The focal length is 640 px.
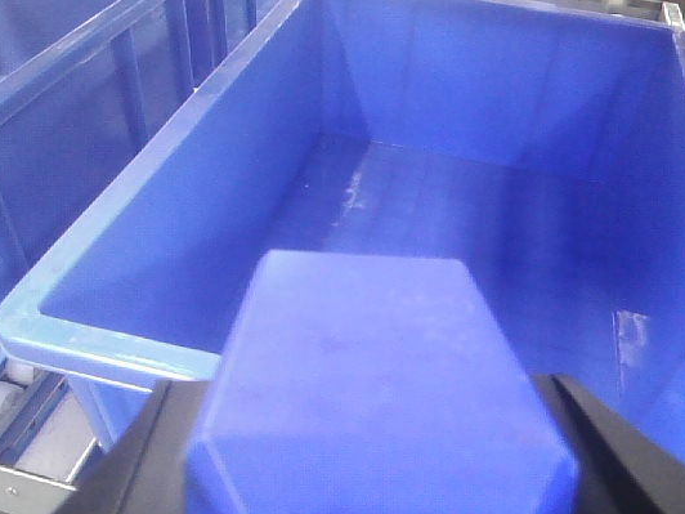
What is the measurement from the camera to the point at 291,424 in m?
0.069

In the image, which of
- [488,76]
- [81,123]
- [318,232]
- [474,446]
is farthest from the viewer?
[488,76]

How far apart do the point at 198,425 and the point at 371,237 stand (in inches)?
20.18

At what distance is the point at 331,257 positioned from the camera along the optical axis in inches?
4.67

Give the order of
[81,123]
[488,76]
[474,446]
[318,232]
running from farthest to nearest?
[488,76] > [318,232] > [81,123] > [474,446]

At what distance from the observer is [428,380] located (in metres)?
0.078

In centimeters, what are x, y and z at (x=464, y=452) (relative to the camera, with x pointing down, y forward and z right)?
(2.0, 6.6, 1.3)

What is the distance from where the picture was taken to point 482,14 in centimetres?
59.1

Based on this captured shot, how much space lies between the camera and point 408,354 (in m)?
0.084

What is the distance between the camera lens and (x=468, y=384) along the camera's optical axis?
7.7cm

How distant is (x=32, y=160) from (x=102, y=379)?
0.868 ft

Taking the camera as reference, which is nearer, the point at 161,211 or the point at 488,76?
the point at 161,211

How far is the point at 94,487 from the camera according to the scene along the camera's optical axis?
0.080m

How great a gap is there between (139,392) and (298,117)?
1.215 feet

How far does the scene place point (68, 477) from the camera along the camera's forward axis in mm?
403

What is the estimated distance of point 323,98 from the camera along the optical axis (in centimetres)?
68.0

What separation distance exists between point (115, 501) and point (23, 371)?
466 mm

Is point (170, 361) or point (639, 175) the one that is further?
point (639, 175)

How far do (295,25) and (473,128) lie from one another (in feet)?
0.702

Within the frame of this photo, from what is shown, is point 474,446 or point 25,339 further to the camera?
point 25,339

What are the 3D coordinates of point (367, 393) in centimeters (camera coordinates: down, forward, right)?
(1.6, 7.6, 0.3)

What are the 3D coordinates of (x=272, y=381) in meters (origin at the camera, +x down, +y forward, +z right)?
(0.015, 0.079, -0.009)
